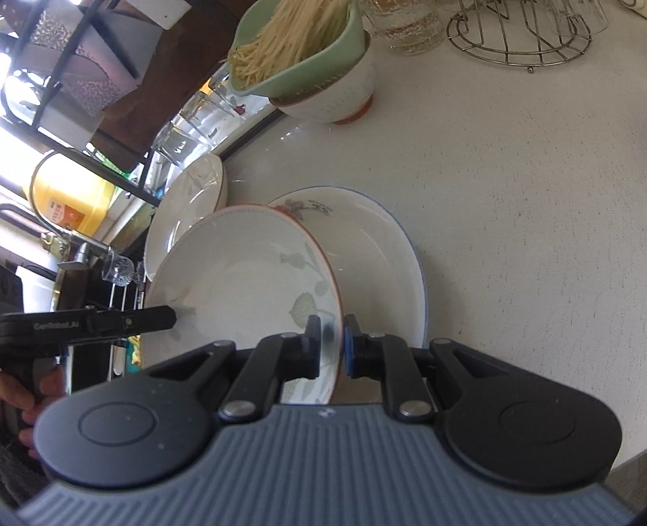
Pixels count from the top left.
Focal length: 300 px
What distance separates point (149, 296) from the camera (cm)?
The camera is 19.8 centimeters from point (149, 296).
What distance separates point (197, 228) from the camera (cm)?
The camera is 20.0 centimeters from point (197, 228).
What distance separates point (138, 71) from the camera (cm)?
The camera is 27.2 centimeters from point (138, 71).
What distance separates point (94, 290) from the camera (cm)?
The camera is 74.7 centimeters from point (94, 290).
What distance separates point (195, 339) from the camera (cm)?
The camera is 19.4 centimeters from point (195, 339).
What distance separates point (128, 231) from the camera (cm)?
The camera is 59.7 centimeters from point (128, 231).
